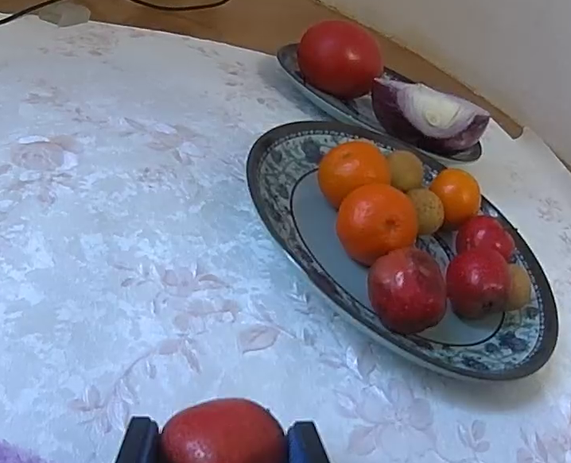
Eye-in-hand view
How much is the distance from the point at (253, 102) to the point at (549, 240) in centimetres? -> 24.0 centimeters
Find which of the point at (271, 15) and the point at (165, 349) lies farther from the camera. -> the point at (271, 15)
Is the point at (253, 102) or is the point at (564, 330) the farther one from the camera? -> the point at (253, 102)
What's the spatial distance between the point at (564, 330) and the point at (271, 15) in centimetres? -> 47.1 centimeters
